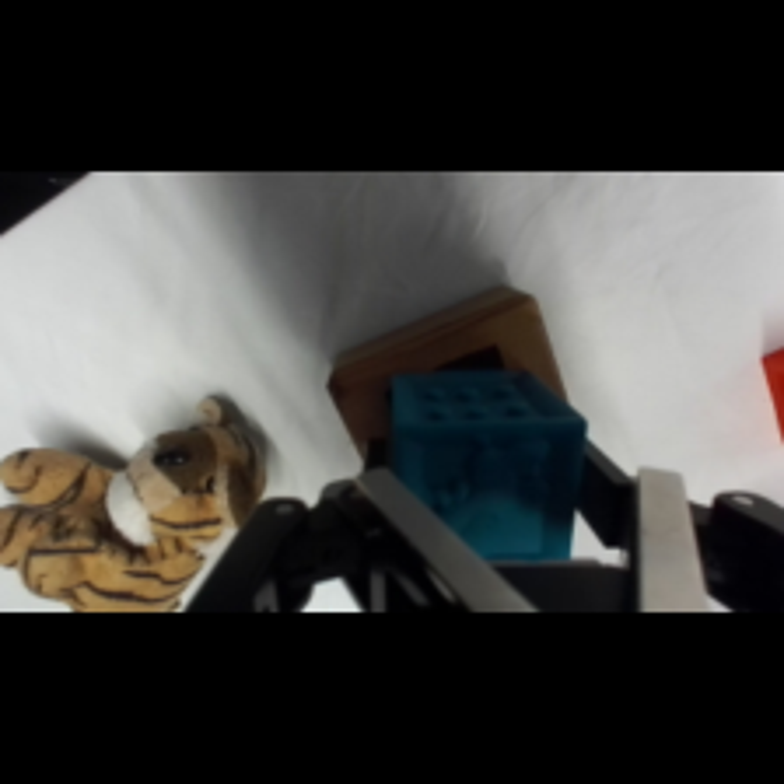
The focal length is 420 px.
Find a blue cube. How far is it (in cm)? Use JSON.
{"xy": [495, 456], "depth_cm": 11.9}
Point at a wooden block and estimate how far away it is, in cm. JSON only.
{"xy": [509, 323], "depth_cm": 16.0}
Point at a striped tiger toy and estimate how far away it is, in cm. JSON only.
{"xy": [82, 533], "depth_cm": 17.2}
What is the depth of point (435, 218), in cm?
18.1
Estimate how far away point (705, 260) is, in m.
0.188
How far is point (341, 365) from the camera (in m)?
0.171
